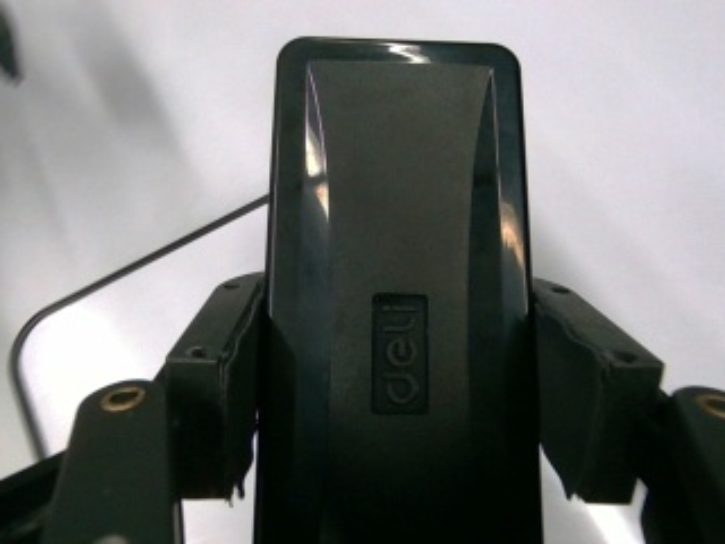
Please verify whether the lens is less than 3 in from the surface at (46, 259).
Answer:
nope
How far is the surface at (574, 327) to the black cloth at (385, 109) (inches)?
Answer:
black cloth not visible
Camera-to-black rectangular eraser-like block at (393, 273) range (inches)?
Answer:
3.1
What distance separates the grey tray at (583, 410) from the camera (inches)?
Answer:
not found
